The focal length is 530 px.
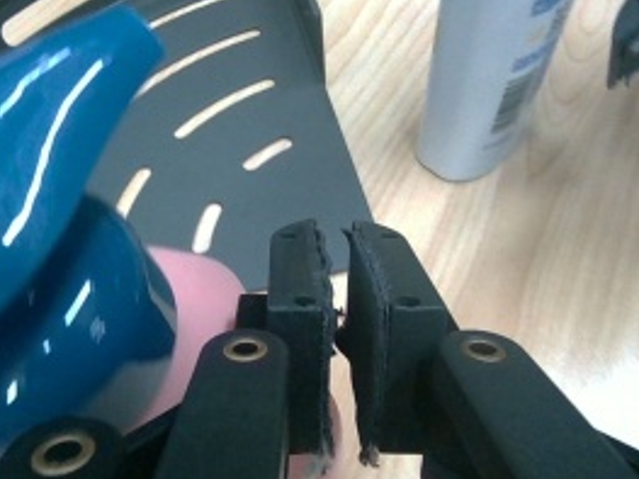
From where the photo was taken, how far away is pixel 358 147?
24.0 cm

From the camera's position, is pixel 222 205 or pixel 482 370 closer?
pixel 482 370

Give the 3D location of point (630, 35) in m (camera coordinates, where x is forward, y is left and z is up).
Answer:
(0.129, -0.073, 0.048)

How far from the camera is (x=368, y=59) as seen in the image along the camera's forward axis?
0.270 meters

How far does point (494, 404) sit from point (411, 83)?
0.220m

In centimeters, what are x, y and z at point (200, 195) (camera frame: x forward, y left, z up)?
(22.7, 5.2, 1.9)

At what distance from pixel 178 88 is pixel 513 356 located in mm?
233

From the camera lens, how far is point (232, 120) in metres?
0.249

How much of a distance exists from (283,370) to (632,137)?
22.4cm

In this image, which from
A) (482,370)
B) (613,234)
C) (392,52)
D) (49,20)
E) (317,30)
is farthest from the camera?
(49,20)

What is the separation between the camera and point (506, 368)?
69mm

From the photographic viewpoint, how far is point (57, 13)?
11.74 inches

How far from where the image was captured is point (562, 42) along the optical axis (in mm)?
269

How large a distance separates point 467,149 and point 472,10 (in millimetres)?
60

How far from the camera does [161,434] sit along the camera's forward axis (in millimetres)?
65

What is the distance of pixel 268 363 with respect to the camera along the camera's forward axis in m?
0.070

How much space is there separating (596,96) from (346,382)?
176 mm

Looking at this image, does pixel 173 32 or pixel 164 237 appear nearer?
pixel 164 237

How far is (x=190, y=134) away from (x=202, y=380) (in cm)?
19.7

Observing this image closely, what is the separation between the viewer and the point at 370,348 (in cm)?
8.4

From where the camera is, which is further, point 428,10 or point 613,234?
point 428,10

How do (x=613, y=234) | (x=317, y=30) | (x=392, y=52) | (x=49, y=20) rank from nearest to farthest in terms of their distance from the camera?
(x=613, y=234) < (x=317, y=30) < (x=392, y=52) < (x=49, y=20)

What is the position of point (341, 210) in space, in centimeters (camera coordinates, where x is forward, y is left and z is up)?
(22.0, -0.8, 1.2)
